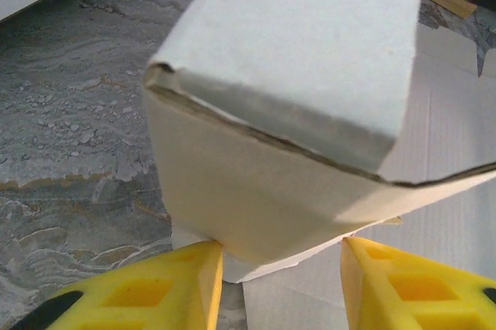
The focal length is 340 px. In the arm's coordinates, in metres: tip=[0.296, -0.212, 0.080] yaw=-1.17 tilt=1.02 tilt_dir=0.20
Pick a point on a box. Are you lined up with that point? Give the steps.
Box: pixel (288, 95)
Where the gripper would land if lowered straight down: (279, 257)
Gap right in the image ≈ -0.018 m (as if seen from straight overhead; perspective puts the point's pixel right of the landing spot)
Gap up in the image ≈ 0.009 m
Image right, in the arm's axes = (cos(yaw), sin(yaw)) = (cos(-1.17), sin(-1.17)) = (0.390, -0.921)
Image up, in the arm's axes = (-sin(yaw), cos(yaw)) = (0.921, 0.390)
Move = gap right × image right + gap up × image up = -0.018 × (0.390, -0.921) + 0.009 × (0.921, 0.390) = (0.001, 0.020) m
Goal = tip + move = (0.296, -0.212) + (0.001, 0.020) = (0.297, -0.192) m
Length of the move = √(0.001² + 0.020²) = 0.02002 m
Lined up (within 0.02 m)? 0.02002 ≥ 0.02, so no
